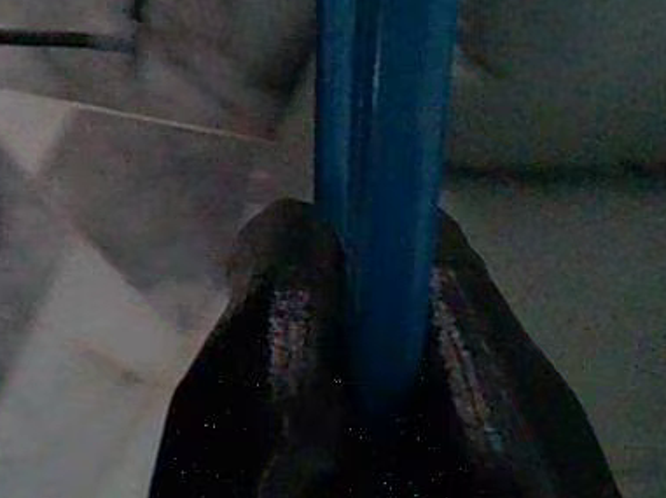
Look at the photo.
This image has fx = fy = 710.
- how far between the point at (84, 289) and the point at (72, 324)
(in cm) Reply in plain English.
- The point at (72, 324) lies at a distance from the point at (84, 289) of about 3.5 cm.
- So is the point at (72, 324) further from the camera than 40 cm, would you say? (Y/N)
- Y
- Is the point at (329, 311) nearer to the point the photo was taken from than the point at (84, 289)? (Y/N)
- Y
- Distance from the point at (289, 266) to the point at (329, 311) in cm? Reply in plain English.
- The distance of the point at (329, 311) from the point at (289, 266) is about 0.7 cm.
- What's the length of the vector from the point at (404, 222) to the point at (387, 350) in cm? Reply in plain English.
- The actual distance between the point at (404, 222) and the point at (387, 350) is close to 1.2 cm.
